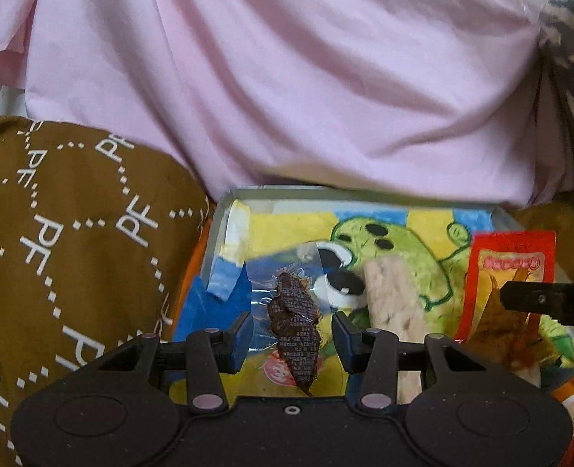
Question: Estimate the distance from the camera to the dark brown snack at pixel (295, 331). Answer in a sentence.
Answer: The dark brown snack at pixel (295, 331) sits 5.6 inches from the camera.

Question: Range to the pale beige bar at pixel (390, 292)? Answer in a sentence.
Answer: The camera is separated from the pale beige bar at pixel (390, 292) by 7.1 inches.

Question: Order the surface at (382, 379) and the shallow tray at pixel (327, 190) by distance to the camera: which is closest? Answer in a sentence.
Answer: Comparing the surface at (382, 379) with the shallow tray at pixel (327, 190), the nearer to the camera is the surface at (382, 379).

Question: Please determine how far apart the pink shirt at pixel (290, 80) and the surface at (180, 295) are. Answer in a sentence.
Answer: The surface at (180, 295) lies at a distance from the pink shirt at pixel (290, 80) of about 8.9 inches.

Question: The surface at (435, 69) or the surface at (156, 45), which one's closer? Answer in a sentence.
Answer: In the comparison between the surface at (156, 45) and the surface at (435, 69), the closer to the camera is the surface at (156, 45).

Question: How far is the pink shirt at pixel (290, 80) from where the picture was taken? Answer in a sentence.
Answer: The distance from the camera to the pink shirt at pixel (290, 80) is 10.5 inches.

